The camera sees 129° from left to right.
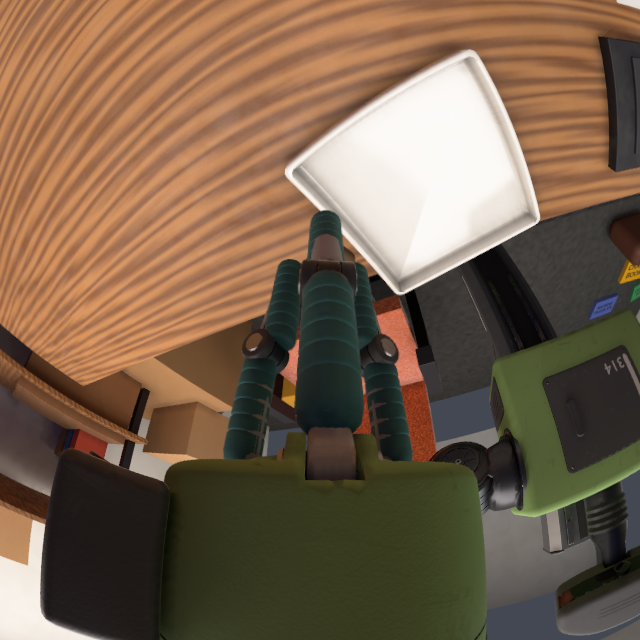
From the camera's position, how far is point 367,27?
148mm

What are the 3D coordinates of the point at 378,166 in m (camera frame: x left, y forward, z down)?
(-0.059, 0.254, -0.156)

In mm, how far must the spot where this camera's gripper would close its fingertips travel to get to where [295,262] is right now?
16

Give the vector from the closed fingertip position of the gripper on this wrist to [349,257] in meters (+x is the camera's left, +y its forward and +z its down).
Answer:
(-0.012, 0.001, -0.006)

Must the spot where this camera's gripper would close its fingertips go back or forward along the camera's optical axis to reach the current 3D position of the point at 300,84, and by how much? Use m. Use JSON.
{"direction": "forward", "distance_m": 0.065}

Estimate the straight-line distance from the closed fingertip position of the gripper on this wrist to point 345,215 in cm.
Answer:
19.7

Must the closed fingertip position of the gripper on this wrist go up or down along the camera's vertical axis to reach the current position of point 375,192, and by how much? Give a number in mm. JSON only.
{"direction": "up", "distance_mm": 113}

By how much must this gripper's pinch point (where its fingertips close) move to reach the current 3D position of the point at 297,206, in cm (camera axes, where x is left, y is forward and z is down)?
(2.7, 16.8, -10.3)

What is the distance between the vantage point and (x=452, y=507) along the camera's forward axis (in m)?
0.037

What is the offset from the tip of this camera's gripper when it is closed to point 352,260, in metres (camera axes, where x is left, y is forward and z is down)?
(-0.014, 0.002, -0.005)

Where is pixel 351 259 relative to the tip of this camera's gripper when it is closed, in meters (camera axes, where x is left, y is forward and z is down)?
(-0.013, 0.001, -0.006)

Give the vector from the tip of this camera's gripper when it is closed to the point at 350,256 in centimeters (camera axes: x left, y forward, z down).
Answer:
(-1.3, 0.1, -0.7)

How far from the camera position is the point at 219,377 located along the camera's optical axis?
1.244 meters

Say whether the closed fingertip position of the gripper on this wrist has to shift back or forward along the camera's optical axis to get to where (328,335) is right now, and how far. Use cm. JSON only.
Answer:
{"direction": "back", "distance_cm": 7.0}

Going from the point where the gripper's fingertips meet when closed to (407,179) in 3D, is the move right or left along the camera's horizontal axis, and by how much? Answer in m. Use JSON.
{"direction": "right", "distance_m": 0.090}

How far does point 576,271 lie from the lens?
1.215 metres

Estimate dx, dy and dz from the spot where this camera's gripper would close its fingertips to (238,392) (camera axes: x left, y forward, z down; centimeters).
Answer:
(3.1, -3.2, 4.9)
